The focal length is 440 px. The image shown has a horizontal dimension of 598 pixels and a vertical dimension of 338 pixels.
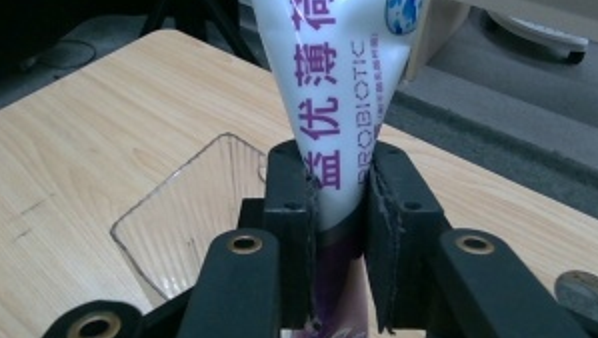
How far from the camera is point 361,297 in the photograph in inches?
4.02

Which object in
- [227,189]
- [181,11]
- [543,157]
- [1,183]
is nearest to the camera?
[227,189]

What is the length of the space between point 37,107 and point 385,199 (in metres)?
0.48

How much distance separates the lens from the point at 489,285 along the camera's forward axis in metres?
0.06

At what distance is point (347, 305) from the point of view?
0.10 meters

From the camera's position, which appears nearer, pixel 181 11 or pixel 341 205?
pixel 341 205

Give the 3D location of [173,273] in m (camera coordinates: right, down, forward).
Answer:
(-0.080, 0.066, 0.279)

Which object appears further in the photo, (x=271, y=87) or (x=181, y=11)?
(x=181, y=11)

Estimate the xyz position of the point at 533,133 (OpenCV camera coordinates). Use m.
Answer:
(0.728, -0.112, 1.347)

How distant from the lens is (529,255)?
348 millimetres

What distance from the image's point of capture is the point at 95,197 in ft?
1.23

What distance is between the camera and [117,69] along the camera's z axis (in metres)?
0.51

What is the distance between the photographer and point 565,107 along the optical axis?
4.717 feet

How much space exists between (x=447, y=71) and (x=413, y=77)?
145 mm

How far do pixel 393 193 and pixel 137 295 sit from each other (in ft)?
0.92

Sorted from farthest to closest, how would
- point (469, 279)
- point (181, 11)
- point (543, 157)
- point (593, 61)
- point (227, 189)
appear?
1. point (593, 61)
2. point (181, 11)
3. point (543, 157)
4. point (227, 189)
5. point (469, 279)

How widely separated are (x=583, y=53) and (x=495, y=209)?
1580mm

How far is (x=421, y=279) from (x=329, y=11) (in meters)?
0.05

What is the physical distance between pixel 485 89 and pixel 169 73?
1.28m

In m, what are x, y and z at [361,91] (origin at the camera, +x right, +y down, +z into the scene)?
(0.012, -0.015, 0.081)

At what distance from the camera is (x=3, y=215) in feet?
1.17

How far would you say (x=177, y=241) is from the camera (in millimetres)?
272
